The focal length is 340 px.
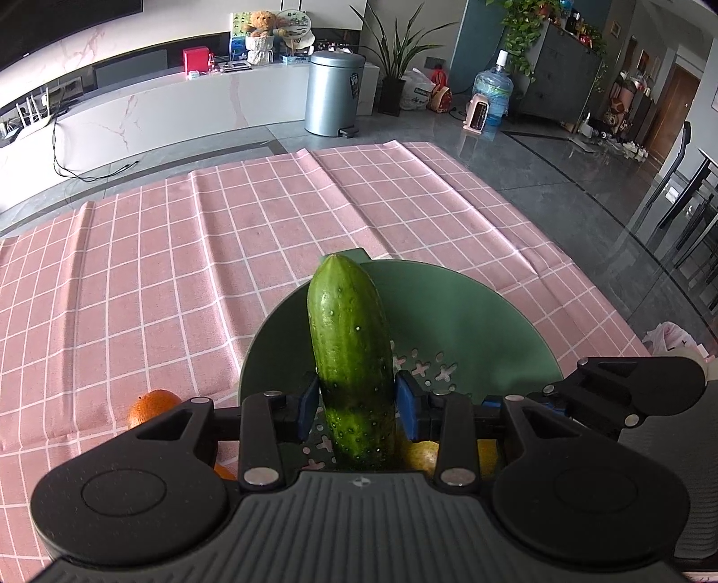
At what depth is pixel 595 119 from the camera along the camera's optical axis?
2.884m

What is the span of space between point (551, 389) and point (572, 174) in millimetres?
2279

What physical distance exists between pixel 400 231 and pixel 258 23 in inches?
61.03

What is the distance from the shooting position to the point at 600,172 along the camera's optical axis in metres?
2.058

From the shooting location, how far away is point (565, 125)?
8.694ft

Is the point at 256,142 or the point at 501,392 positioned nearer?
the point at 501,392

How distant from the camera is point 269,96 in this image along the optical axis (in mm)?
1343

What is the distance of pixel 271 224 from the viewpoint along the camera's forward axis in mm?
360

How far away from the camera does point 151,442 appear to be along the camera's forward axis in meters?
0.062

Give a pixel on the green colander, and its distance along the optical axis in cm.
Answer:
[471, 314], 23.9 cm

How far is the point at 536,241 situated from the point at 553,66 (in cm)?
258.7

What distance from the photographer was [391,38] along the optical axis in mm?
1511

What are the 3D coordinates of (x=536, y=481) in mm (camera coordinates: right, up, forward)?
(34, -35, 51)

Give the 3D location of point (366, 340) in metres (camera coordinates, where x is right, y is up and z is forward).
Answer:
(0.002, -0.016, 0.133)

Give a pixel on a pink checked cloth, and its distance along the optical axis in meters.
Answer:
[179,268], 0.300 meters

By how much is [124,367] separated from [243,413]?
0.214 meters

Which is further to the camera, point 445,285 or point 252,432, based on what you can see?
point 445,285

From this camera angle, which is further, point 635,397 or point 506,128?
point 506,128

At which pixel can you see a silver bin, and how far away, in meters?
[334,93], 1.268 meters

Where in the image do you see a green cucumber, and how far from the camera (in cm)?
[350, 340], 13.1 cm

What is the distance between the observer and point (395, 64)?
5.121ft
